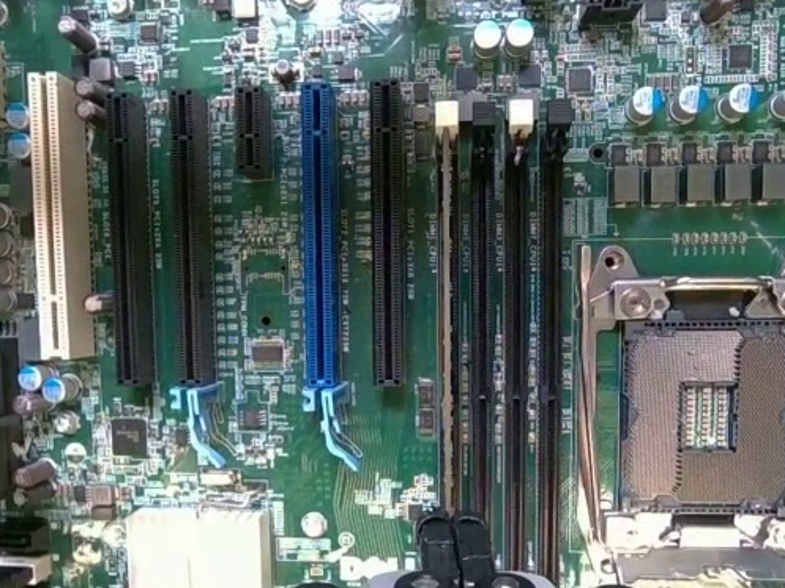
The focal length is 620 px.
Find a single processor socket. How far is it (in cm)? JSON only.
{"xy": [716, 410], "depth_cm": 18.7}
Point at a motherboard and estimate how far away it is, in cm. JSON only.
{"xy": [290, 238], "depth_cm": 19.5}
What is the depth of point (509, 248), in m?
0.187
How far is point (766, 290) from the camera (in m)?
0.182
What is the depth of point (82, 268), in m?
0.195
